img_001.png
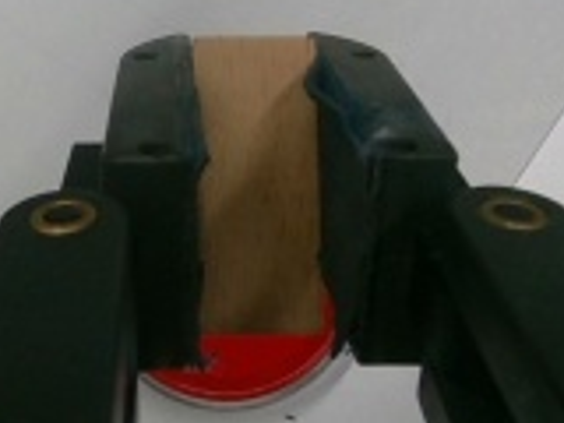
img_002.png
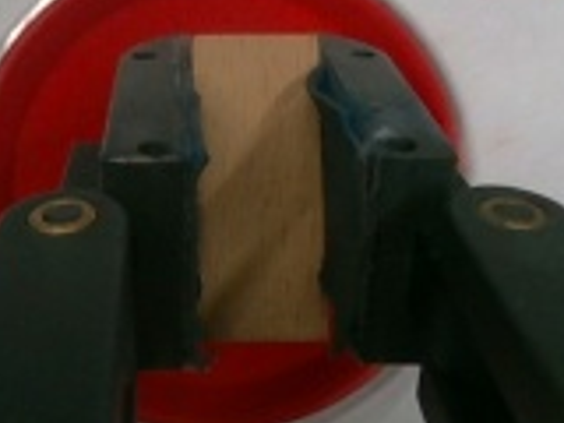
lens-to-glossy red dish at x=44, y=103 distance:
11.6 centimetres
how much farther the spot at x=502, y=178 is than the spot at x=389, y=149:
5.4 centimetres
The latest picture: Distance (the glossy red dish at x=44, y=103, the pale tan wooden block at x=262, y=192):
4.5 centimetres
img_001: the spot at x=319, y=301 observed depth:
9.3 centimetres
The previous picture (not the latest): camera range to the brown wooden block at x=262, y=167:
9.2 centimetres
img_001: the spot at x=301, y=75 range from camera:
9.3 centimetres
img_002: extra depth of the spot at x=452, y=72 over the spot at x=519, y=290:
6.7 centimetres
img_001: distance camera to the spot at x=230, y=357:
21.8 centimetres
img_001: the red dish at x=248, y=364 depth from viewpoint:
21.8 centimetres
